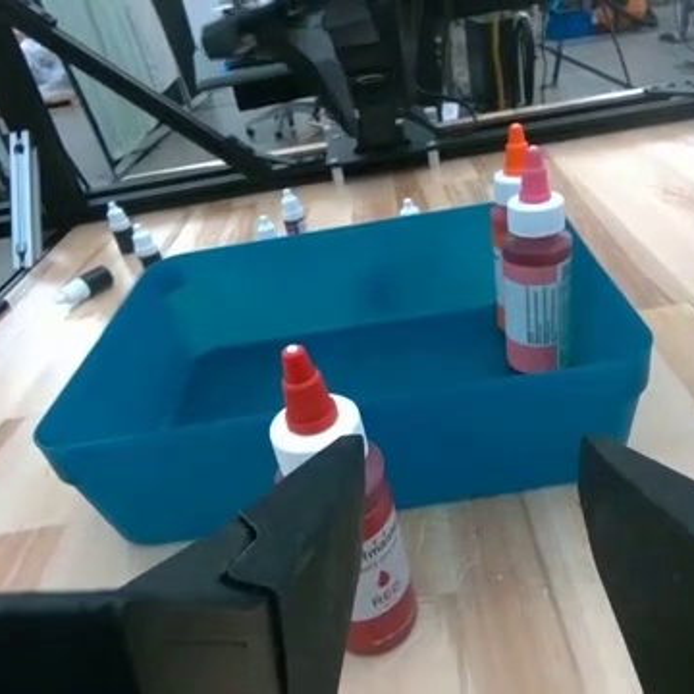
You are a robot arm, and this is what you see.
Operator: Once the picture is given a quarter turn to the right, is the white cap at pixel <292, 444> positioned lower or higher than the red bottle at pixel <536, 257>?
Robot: higher
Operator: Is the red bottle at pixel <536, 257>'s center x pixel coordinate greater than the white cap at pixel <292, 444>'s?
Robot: yes
